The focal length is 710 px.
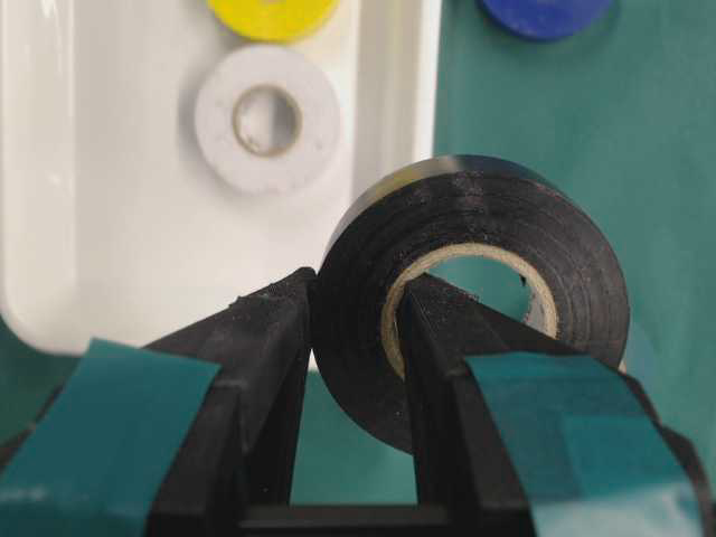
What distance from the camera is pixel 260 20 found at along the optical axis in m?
0.368

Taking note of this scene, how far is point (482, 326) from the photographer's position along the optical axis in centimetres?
11.6

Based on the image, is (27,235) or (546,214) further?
(27,235)

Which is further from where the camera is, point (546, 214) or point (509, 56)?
point (509, 56)

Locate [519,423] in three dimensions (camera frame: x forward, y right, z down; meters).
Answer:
(0.086, 0.021, 0.019)

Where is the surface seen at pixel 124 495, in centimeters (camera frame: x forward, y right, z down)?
(7.0, -2.2, 2.3)

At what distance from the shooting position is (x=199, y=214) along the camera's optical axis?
15.82 inches

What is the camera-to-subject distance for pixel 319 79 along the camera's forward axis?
36.8 cm

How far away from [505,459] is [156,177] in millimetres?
354

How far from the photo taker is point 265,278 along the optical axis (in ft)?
1.327

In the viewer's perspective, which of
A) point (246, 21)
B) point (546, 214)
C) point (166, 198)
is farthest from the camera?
point (166, 198)

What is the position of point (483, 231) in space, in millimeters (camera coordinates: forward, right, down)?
(140, 27, -6)

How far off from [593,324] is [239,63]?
0.274 meters

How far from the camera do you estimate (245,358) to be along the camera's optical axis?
0.327 ft

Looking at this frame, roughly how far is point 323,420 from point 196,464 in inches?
13.62

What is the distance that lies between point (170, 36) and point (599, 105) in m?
0.236

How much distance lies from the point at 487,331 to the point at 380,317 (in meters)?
0.039

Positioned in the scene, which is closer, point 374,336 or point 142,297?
point 374,336

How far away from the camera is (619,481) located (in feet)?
0.233

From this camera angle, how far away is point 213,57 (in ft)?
1.278

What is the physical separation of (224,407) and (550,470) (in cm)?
3.7

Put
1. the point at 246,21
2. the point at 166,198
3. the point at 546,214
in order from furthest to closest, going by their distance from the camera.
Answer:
1. the point at 166,198
2. the point at 246,21
3. the point at 546,214

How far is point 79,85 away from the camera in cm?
39.6
